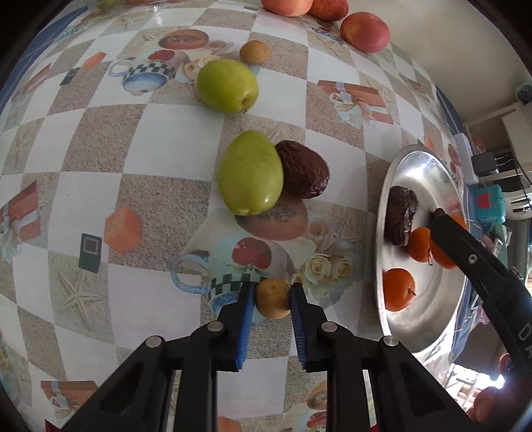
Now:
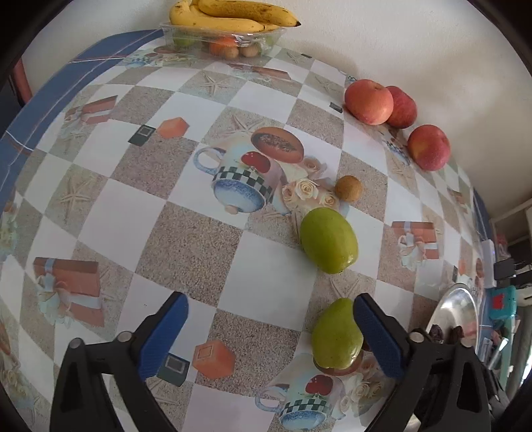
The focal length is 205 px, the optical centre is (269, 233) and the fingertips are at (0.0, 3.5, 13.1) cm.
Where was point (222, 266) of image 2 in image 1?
[127, 135]
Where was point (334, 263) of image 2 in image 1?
[229, 97]
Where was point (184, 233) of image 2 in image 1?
[98, 123]
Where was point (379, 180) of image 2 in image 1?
[298, 49]
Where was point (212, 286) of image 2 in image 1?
[118, 155]
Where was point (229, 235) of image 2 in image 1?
[134, 111]
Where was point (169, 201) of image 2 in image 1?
[88, 107]
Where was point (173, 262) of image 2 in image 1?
[88, 148]
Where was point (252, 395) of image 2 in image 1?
[167, 270]
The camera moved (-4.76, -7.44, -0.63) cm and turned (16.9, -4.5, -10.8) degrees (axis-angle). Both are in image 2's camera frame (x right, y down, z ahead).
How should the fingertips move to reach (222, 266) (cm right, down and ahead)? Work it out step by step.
Match in image 1: (127, 135)
Lens distortion: too large to triangulate
Depth ~ 14.0 cm
Right of the camera = (x - centre x) * depth / focal length = (222 - 269) * 14.0 / 205 = -3.2 cm
Down from the camera = (y - centre y) * depth / focal length = (266 - 233) * 14.0 / 205 = 2.3 cm
Offset = (right, down, depth) - fingertips = (-3.2, 2.3, 14.0) - (0.0, 3.5, 13.1) = (-3.2, -1.2, 0.9) cm
Would the fingertips close on that exact spot? maybe
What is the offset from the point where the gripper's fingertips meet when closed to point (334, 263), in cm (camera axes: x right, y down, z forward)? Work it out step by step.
Match in image 1: (229, 97)
Lens distortion: too large to triangulate
Depth ~ 13.2 cm
Right of the camera ~ 4.4 cm
Down from the camera ~ 2.0 cm
Offset = (right, down, depth) - fingertips = (4.4, 2.0, 13.2) - (0.0, 3.5, 13.1) = (4.4, -1.5, 0.1) cm
Would the fingertips close on that exact spot? maybe
